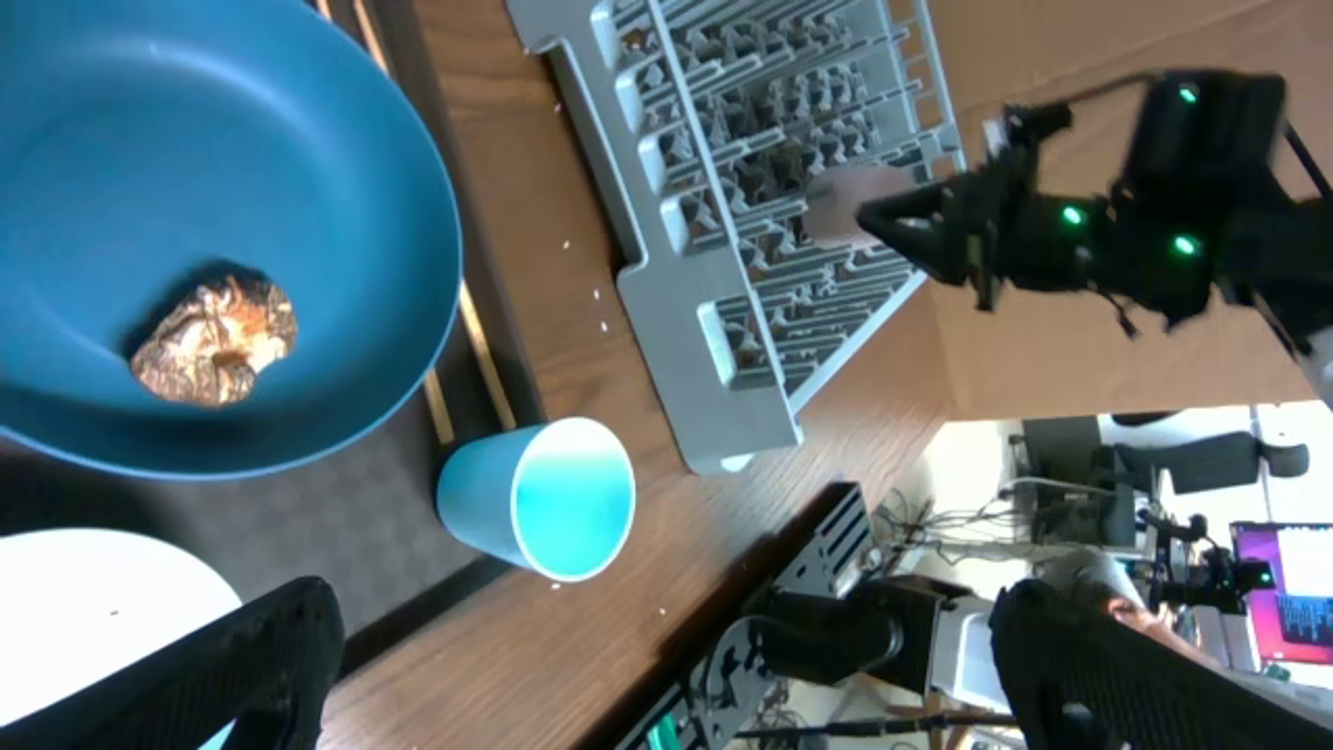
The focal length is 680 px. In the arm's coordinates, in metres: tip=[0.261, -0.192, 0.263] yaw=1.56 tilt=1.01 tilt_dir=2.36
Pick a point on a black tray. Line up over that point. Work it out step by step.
Black tray: at (336, 521)
Where the gripper would land: (169, 539)
Error right in the picture ~ 0.065 m
Error up in the picture ~ 0.007 m
Picture right, in the arm's axes = (cos(yaw), sin(yaw)) = (cos(1.56), sin(1.56)) = (0.011, 1.000)
Picture up, in the arm's axes = (-sin(yaw), cos(yaw)) = (-1.000, 0.011)
Move = error right * picture right + error up * picture up = 0.065 * (0.011, 1.000) + 0.007 * (-1.000, 0.011) = (-0.006, 0.065) m
Target = tip + move = (0.261, -0.192) + (-0.006, 0.065) = (0.255, -0.127) m
Distance to move = sqrt((-0.006)**2 + 0.065**2) = 0.065 m
Lined up before moving (within 0.02 m)? 0.065 >= 0.02, so no
